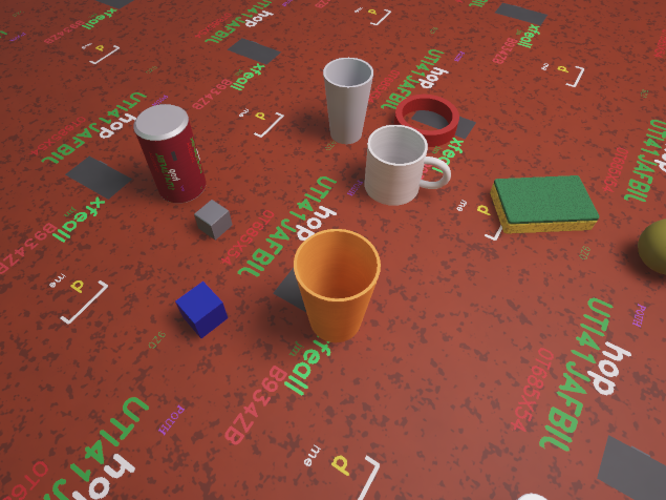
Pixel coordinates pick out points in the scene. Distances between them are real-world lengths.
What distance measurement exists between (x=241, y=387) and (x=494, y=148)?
493 millimetres

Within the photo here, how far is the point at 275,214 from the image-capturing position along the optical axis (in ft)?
2.17

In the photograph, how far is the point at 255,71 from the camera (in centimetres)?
84.7

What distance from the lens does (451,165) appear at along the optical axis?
718mm

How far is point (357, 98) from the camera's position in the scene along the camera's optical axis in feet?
2.19

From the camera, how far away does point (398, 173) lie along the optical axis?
2.044 ft

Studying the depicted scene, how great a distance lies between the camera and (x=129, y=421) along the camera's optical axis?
50.5 cm

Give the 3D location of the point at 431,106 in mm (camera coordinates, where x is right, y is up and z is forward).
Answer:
(156, 227, 779)

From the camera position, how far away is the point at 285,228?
0.65m

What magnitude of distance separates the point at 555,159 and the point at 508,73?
0.690 ft

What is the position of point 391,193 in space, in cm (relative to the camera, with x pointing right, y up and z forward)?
(7.7, 7.4, 65.4)

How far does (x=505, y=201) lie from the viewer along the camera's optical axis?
64.4 cm

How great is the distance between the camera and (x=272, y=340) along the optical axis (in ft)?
1.83

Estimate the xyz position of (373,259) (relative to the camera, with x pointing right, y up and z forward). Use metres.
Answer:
(0.040, -0.009, 0.493)

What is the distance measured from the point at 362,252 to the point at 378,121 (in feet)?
1.10
